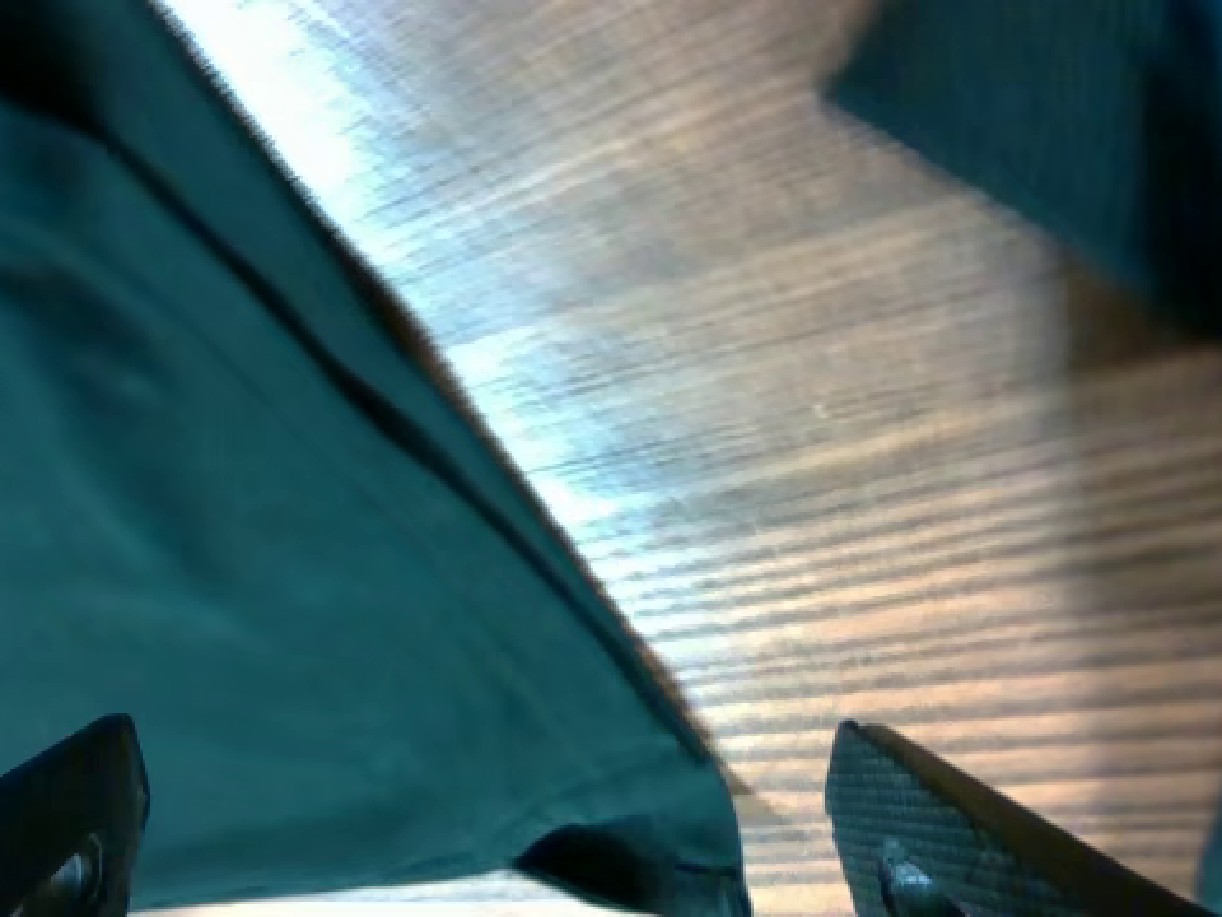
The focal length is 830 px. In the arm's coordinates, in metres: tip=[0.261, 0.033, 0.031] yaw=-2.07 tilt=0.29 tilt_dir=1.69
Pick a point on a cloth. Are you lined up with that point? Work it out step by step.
Cloth: at (100, 485)
Going straight down, the gripper lands at: (570, 526)
Offset right in the image ~ -0.089 m
Offset up in the image ~ -0.009 m (measured in the arm's xy plane; from this camera angle, the point appears above the landing spot)
Image right, in the arm's axes = (cos(yaw), sin(yaw)) = (cos(-2.07), sin(-2.07)) = (-0.479, -0.878)
Image up, in the arm's axes = (-sin(yaw), cos(yaw)) = (0.878, -0.479)
Move = offset right * image right + offset up * image up = -0.089 * (-0.479, -0.878) + (-0.009) * (0.878, -0.479) = (0.035, 0.082) m
Goal = tip + move = (0.261, 0.033) + (0.035, 0.082) = (0.296, 0.115) m
Length of the move = sqrt(0.035**2 + 0.082**2) = 0.089 m
Lined up (within 0.02 m)? 0.089 >= 0.02, so no
